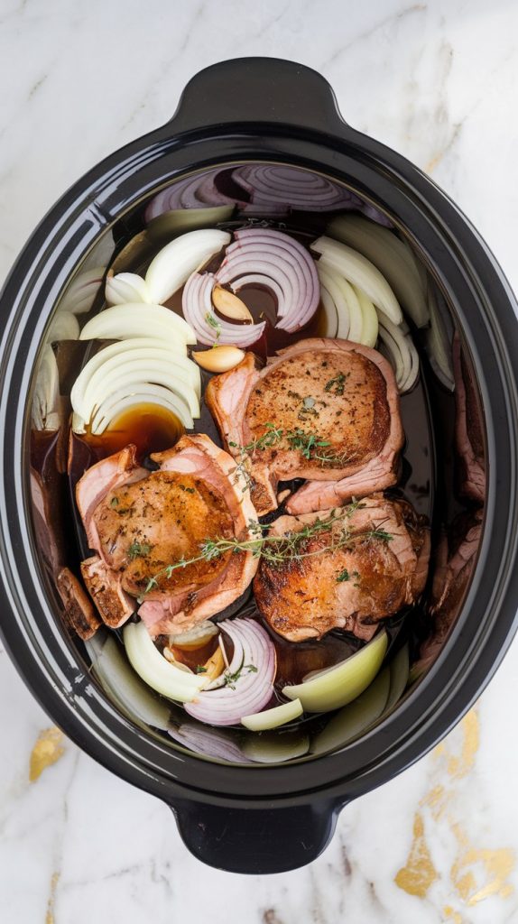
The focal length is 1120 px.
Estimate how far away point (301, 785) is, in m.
0.49
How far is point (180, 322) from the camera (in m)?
0.57
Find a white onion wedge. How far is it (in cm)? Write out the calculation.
Position in the image: (133, 381)
Edge pixels: (72, 401), (189, 383)
Size in pixels = √((189 - 72)² + (401 - 383)²) = 118 px
True size ≈ 6.0 cm
Distance = focal length × true size / size in pixels = 1120 × 6.0 / 118 = 56.9 cm
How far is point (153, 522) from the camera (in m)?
0.57
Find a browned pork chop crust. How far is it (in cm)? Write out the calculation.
Position in the image: (164, 534)
Edge pixels: (152, 633), (190, 436)
Size in pixels = √((190 - 152)² + (633 - 436)²) = 201 px
True size ≈ 10.2 cm
Distance = focal length × true size / size in pixels = 1120 × 10.2 / 201 = 56.8 cm
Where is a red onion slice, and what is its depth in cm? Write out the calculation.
Position in the image: (245, 680)
Edge pixels: (217, 725), (263, 628)
Size in pixels = √((263 - 217)² + (725 - 628)²) = 107 px
True size ≈ 5.4 cm
Distance = focal length × true size / size in pixels = 1120 × 5.4 / 107 = 56.5 cm
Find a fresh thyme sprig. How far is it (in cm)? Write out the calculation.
Position in the image: (278, 543)
Edge pixels: (149, 580), (382, 523)
Size in pixels = √((382 - 149)² + (580 - 523)²) = 240 px
True size ≈ 12.1 cm
Distance = focal length × true size / size in pixels = 1120 × 12.1 / 240 = 56.5 cm
